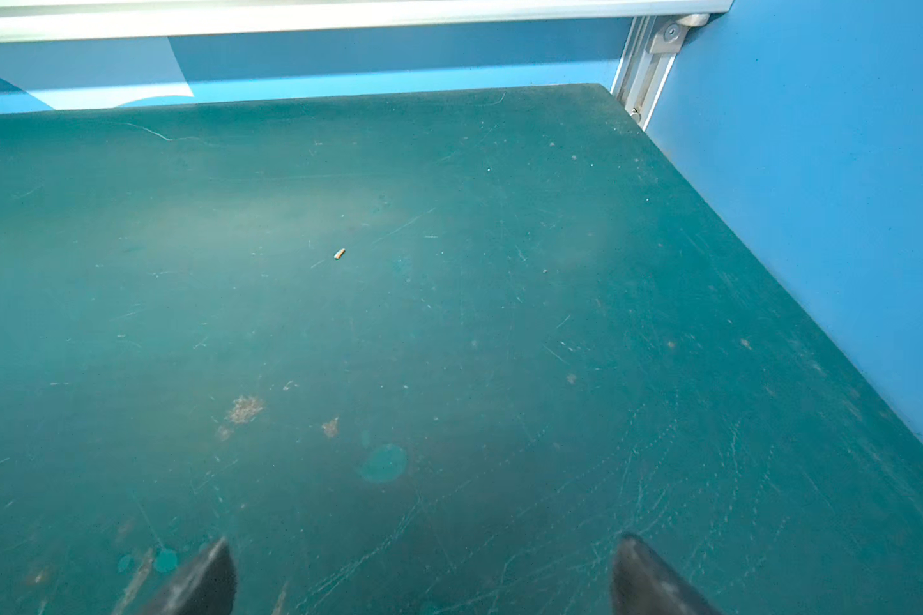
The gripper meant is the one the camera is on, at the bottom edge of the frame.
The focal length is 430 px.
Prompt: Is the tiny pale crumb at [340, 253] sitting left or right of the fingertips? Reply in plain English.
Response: With respect to the fingers, the tiny pale crumb at [340, 253] is located on the left.

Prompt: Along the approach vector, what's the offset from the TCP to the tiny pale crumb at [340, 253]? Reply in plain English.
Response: Ignoring sideways offset, the tiny pale crumb at [340, 253] is ahead of the fingertips along the gripper's pointing direction by 18.8 centimetres.

